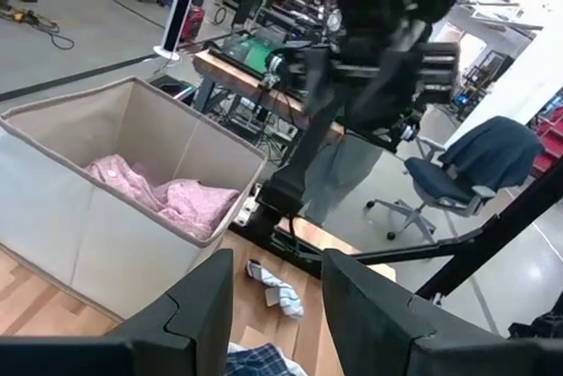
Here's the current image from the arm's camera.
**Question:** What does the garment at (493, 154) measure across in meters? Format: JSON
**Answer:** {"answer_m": 0.59}

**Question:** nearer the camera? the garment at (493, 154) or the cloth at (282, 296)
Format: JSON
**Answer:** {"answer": "cloth"}

